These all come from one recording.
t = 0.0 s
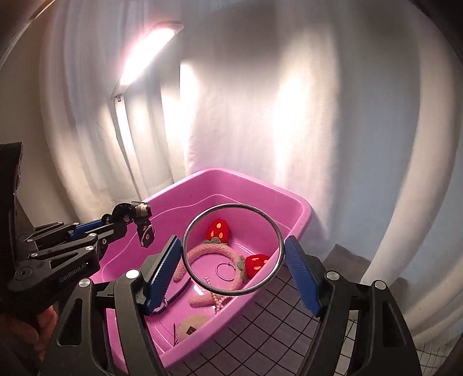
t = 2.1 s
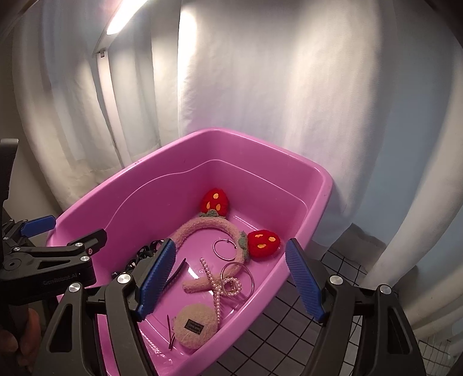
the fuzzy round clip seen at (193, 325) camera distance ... 20.5 centimeters
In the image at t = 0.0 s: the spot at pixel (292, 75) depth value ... 19.6 centimeters
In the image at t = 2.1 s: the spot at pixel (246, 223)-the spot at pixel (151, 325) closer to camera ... the spot at pixel (151, 325)
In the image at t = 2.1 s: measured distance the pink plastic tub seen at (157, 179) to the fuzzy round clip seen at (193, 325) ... 23.8 centimeters
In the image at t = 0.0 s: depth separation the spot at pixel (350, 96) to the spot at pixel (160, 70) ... 21.5 centimeters
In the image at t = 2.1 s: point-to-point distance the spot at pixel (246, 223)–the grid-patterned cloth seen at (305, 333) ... 26.0 centimeters
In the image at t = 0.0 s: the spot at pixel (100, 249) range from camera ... 11.5 centimeters
